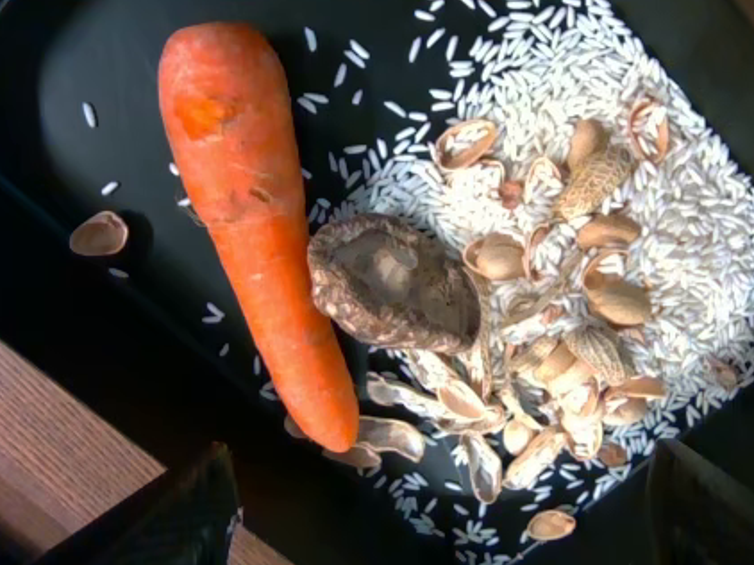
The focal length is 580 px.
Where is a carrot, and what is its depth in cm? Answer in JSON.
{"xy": [224, 97], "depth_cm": 14.1}
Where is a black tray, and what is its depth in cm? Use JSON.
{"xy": [61, 52], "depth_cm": 16.5}
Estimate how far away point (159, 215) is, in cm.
18.0
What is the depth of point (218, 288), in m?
0.19
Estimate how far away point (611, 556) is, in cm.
20.1
